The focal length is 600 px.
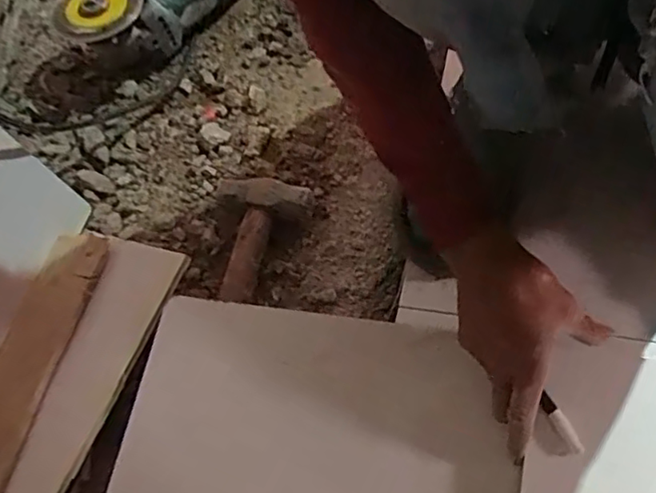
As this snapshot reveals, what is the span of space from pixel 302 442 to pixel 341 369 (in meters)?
0.073

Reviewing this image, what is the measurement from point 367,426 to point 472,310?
0.485ft

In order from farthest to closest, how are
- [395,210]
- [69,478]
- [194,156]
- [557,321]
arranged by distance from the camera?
[194,156] → [395,210] → [69,478] → [557,321]

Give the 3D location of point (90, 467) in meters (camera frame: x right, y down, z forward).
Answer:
(-0.202, 0.196, 0.550)

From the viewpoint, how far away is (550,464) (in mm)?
430

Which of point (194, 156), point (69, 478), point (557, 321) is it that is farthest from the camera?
point (194, 156)

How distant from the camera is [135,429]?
0.527 m

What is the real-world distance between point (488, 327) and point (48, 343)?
400 millimetres

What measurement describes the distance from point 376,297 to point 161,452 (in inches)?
9.21

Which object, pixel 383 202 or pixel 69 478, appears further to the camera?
pixel 383 202

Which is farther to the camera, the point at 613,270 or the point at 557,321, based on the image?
the point at 613,270

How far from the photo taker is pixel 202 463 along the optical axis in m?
0.521

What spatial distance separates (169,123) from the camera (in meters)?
0.734

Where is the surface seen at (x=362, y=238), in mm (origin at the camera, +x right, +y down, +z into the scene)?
(39, -5, 627)

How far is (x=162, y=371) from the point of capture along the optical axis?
54.2 centimetres

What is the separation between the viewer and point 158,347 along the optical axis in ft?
1.812

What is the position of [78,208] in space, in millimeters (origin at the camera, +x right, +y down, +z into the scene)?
(-248, -33, 687)

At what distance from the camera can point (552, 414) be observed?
0.433m

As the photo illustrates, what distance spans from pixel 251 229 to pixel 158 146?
0.541 feet

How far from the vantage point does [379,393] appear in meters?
0.519

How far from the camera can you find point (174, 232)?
0.683 meters

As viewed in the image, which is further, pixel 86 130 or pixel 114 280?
pixel 86 130

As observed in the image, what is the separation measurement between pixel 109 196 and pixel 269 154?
172mm
